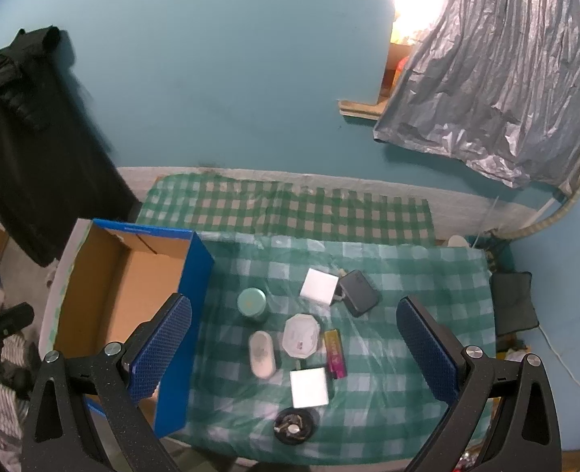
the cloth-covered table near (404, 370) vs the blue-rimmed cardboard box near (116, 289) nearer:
cloth-covered table
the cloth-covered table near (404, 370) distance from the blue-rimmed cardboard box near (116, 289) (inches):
21.3
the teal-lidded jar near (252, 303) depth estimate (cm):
33.6
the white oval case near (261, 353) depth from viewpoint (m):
0.334
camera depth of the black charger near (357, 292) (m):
0.364
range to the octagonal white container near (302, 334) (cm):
35.2
